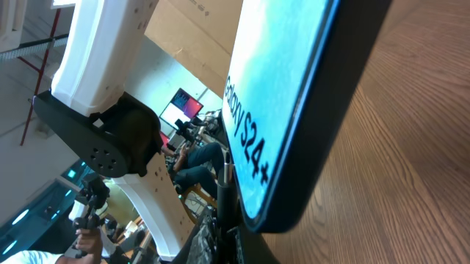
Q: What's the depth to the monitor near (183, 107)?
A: Depth: 2.82 meters.
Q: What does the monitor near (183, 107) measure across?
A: Close to 0.32 meters.
